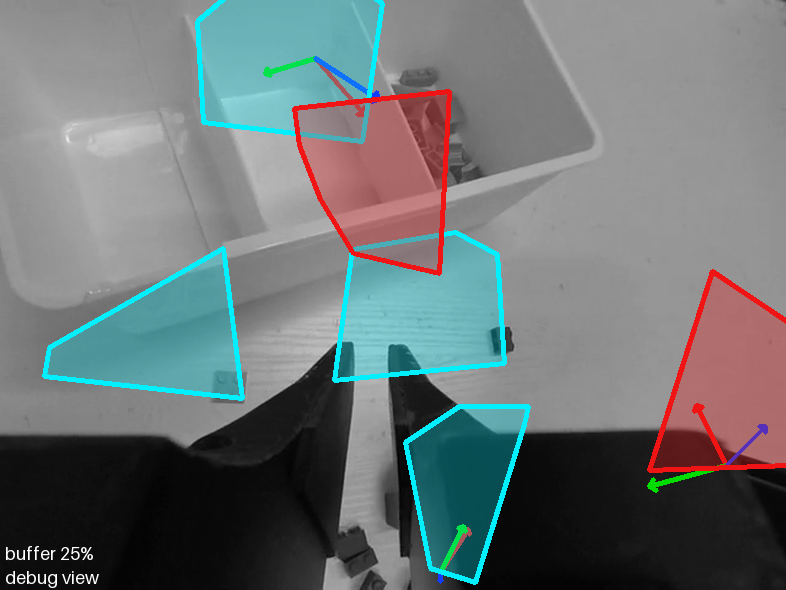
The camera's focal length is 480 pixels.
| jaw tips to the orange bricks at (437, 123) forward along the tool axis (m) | 0.21 |
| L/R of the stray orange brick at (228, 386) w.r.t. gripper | left |
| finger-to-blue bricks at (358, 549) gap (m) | 0.14 |
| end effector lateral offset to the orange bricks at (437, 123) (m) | right by 0.03 |
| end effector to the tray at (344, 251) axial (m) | 0.08 |
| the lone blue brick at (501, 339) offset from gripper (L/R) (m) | right by 0.07 |
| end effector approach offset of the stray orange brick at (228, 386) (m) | 0.04 |
